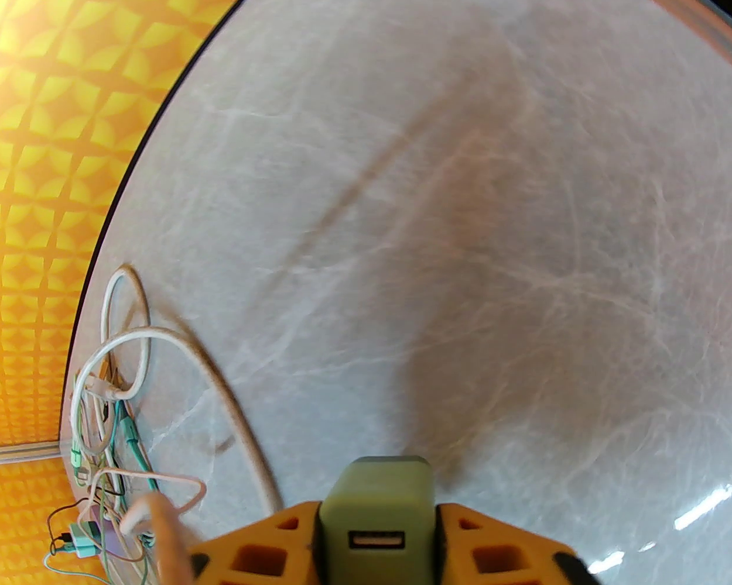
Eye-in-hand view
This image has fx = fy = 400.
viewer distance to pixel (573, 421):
102mm.
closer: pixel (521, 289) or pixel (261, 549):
Pixel (261, 549).
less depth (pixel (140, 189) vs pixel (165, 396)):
Pixel (165, 396).
